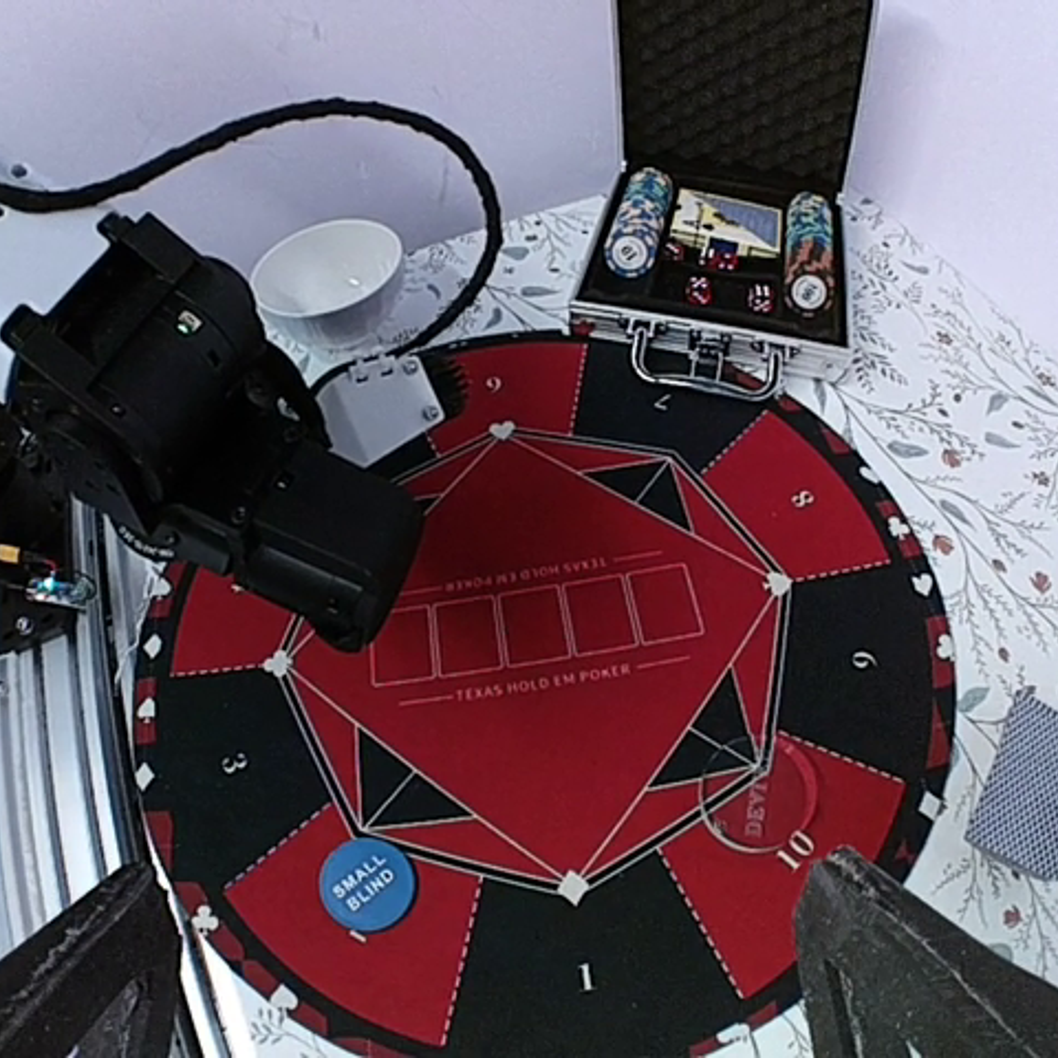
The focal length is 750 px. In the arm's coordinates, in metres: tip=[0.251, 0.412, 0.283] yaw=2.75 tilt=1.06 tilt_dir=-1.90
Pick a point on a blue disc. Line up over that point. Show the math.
Blue disc: at (369, 876)
Spot straight below the gripper: (552, 966)
Gap right in the image ≈ -0.089 m
Gap up in the image ≈ 0.047 m
Image right, in the arm's axes = (cos(yaw), sin(yaw)) = (cos(2.75), sin(2.75)) = (-0.924, 0.382)
Image up, in the arm's axes = (-sin(yaw), cos(yaw)) = (-0.382, -0.924)
Move = gap right * image right + gap up * image up = -0.089 * (-0.924, 0.382) + 0.047 * (-0.382, -0.924) = (0.064, -0.077) m
Goal = tip + move = (0.251, 0.412) + (0.064, -0.077) = (0.315, 0.335) m
Length of the move = sqrt(0.064^2 + (-0.077)^2) = 0.100 m
Lined up to begin with (within 0.02 m)? 0.100 >= 0.02, so no
